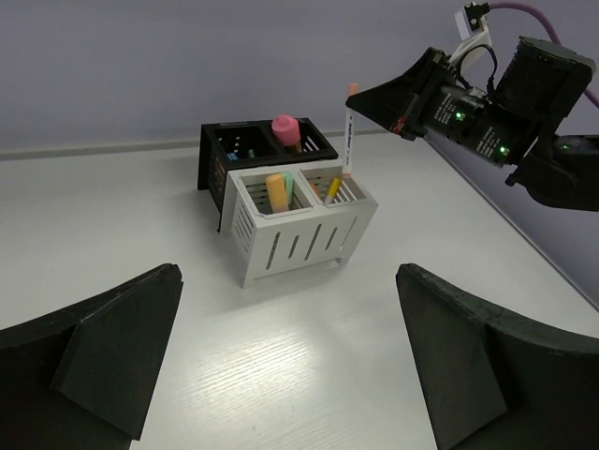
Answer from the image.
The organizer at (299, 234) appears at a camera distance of forty-eight centimetres.
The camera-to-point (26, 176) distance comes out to fifty-six centimetres.
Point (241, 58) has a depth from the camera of sixty-seven centimetres.
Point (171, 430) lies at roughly thirty-eight centimetres from the camera.
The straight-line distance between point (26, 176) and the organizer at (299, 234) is forty-four centimetres.
